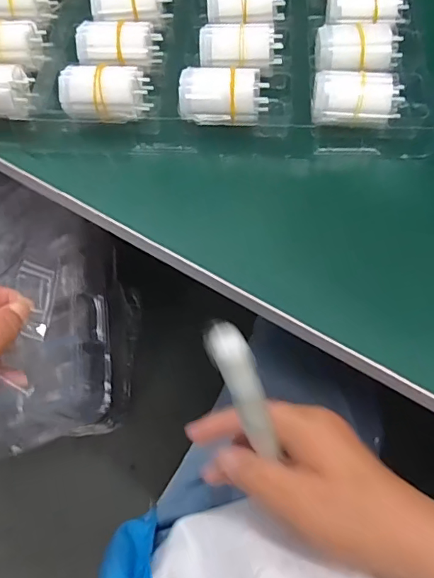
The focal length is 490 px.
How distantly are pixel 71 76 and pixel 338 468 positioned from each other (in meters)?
0.324

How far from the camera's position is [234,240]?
0.433m

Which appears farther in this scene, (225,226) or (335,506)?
(225,226)

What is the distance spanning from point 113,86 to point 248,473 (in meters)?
0.280

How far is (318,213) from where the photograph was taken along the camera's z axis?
0.427 m

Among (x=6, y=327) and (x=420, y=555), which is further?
(x=6, y=327)

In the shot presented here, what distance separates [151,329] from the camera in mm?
1013

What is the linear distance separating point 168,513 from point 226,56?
0.371 metres

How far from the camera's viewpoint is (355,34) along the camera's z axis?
36.4 centimetres

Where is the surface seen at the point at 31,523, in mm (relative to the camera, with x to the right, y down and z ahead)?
(-322, 408, 875)

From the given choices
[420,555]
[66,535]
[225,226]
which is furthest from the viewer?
[66,535]

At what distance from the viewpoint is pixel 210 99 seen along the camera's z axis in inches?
13.84

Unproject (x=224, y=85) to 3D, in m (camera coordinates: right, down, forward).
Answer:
(0.006, -0.148, 0.349)

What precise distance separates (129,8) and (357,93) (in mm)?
206

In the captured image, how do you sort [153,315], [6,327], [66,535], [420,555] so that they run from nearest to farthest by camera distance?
[420,555], [6,327], [66,535], [153,315]

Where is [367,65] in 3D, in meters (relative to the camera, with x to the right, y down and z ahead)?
(0.118, -0.177, 0.376)

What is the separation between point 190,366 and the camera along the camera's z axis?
1.040m

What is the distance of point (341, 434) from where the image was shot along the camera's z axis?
0.284 m

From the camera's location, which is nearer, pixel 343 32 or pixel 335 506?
pixel 335 506

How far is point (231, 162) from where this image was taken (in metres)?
0.389

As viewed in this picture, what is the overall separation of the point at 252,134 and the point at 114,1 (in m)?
0.166

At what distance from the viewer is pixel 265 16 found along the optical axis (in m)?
0.401
